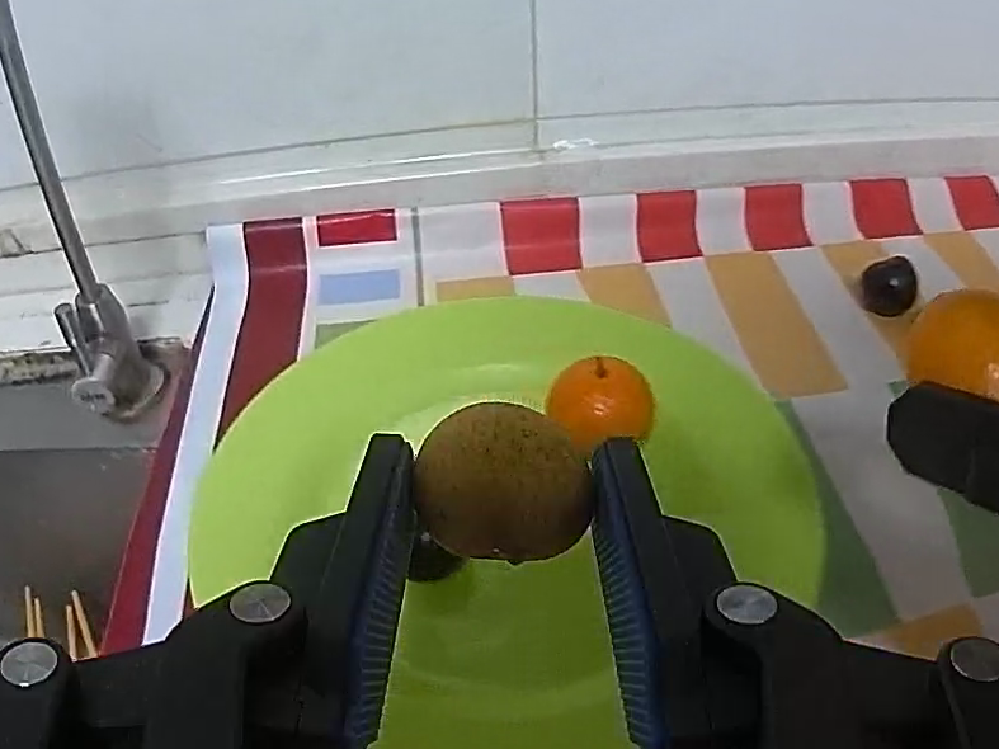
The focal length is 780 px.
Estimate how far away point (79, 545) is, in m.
0.286
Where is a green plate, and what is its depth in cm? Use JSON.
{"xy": [499, 712], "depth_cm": 20.4}
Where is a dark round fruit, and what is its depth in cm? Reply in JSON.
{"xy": [887, 288], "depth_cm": 34.9}
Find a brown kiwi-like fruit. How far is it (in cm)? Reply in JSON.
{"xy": [499, 484], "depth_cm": 10.6}
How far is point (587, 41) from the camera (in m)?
0.386
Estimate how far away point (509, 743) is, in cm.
19.3
